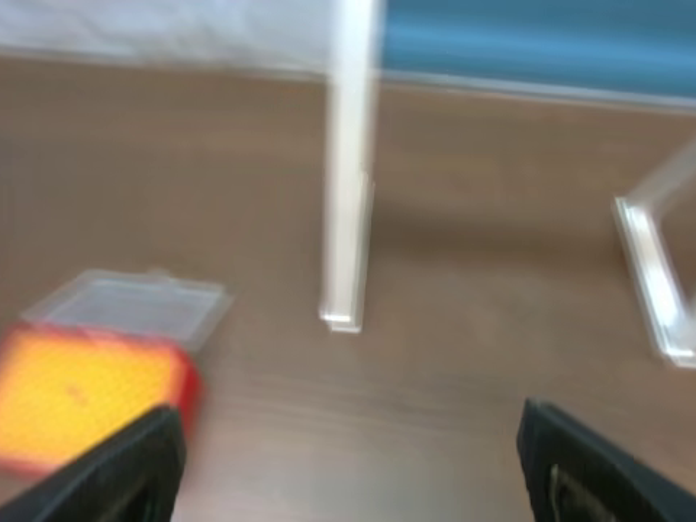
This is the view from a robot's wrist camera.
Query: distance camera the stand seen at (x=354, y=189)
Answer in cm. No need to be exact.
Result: 31
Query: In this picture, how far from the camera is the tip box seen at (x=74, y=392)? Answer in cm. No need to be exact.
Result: 31
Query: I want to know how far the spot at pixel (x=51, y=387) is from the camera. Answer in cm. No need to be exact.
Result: 31
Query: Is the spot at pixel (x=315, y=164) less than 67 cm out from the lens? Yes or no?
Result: yes
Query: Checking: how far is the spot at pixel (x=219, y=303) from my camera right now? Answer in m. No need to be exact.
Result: 0.42
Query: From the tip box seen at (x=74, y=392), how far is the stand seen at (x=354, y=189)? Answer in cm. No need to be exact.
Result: 23
